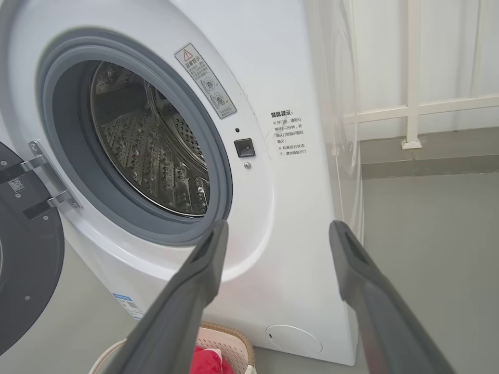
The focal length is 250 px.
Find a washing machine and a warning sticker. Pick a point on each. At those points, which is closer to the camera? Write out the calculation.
Washing machine: pixel (142, 113), depth ≈ 65.9 cm
Warning sticker: pixel (188, 56), depth ≈ 25.8 cm
Compare the depths: 25.8 < 65.9
Answer: warning sticker
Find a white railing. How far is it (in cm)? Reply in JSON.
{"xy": [415, 109], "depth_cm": 88.8}
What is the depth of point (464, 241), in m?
0.64
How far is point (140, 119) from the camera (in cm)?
65.4
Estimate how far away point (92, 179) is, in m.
0.45
